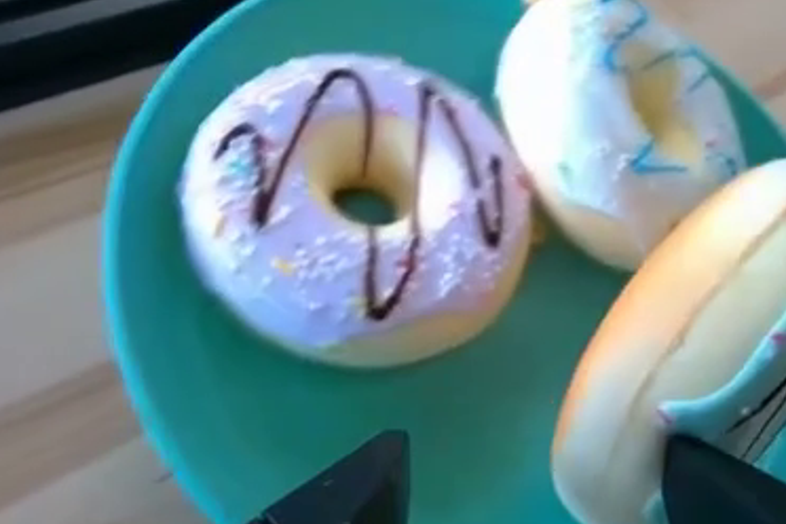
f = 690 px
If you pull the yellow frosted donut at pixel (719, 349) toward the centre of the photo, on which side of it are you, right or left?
left
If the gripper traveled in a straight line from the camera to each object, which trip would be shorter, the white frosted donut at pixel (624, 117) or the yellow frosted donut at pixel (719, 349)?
the yellow frosted donut
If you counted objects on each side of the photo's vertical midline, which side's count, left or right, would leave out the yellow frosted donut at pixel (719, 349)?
left
